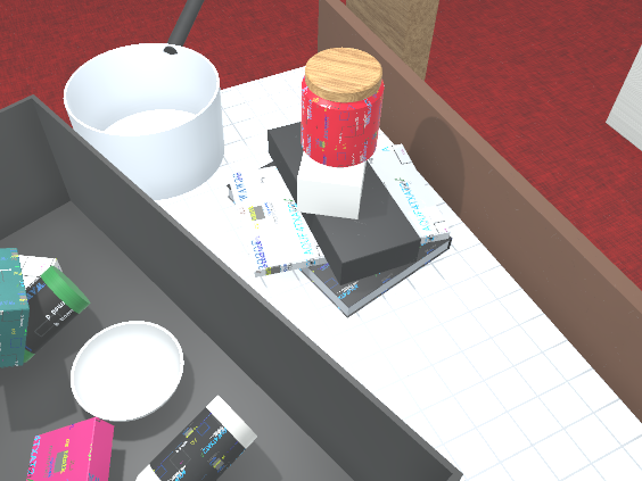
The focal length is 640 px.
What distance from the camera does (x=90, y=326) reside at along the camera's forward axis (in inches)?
27.92

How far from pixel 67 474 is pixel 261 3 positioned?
235.6 centimetres

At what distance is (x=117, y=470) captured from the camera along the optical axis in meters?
0.607

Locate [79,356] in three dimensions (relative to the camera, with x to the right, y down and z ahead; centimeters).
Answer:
(-25.0, 12.0, 64.9)

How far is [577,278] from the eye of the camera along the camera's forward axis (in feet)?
2.206

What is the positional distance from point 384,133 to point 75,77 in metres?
0.438

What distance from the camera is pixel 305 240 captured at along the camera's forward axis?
76.0 centimetres

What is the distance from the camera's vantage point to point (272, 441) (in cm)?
63.1

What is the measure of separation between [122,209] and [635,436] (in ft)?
1.896

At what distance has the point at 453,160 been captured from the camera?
0.805 metres

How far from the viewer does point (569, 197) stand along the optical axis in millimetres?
1916

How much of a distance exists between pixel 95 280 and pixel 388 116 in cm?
46.0

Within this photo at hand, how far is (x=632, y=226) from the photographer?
72.69 inches

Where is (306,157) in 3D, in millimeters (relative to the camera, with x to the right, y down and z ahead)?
(-16, -94, 716)

